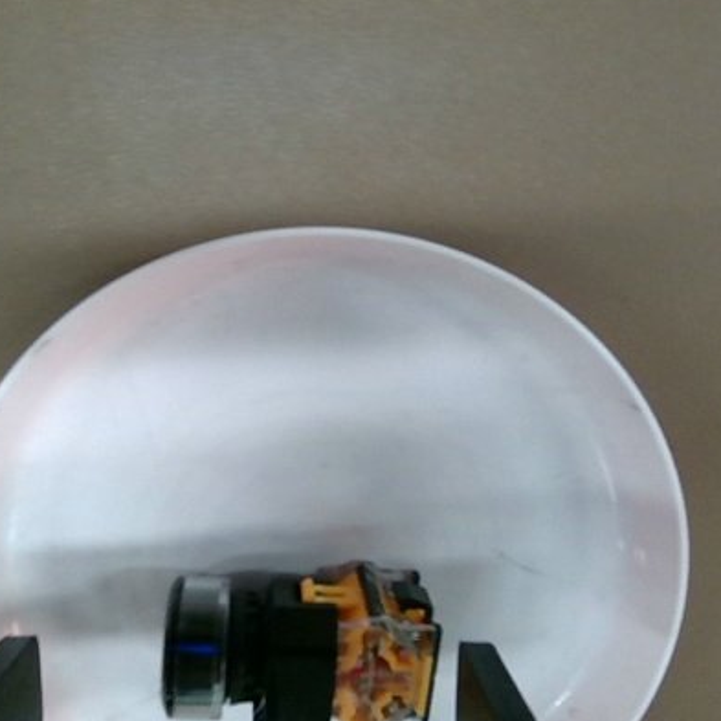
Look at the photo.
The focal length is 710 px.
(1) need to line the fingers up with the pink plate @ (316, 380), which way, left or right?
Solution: right
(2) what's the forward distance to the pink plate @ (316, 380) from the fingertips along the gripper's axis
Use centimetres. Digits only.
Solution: 2.3
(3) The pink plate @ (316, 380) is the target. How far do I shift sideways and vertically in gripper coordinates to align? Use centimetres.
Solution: right: 1.5, up: 6.3
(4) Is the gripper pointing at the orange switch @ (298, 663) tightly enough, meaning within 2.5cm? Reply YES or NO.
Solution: YES.
